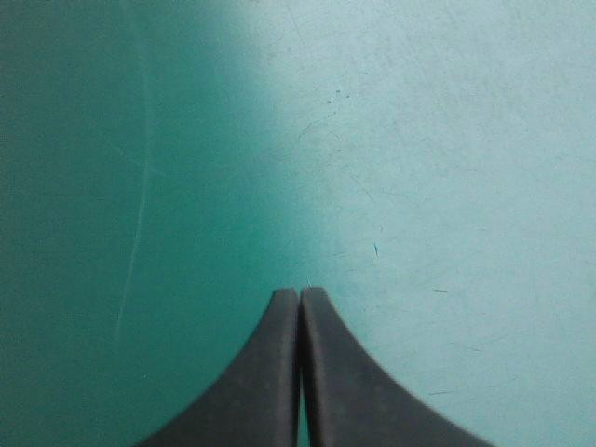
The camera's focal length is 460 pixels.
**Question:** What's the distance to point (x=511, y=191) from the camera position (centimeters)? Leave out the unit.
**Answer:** 33.4

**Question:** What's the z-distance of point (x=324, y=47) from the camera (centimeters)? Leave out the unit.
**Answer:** 42.3

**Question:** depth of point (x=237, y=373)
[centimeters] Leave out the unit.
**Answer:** 7.8

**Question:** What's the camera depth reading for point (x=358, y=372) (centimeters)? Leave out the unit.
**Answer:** 7.8

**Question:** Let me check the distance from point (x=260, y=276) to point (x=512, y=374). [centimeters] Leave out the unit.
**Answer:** 17.4

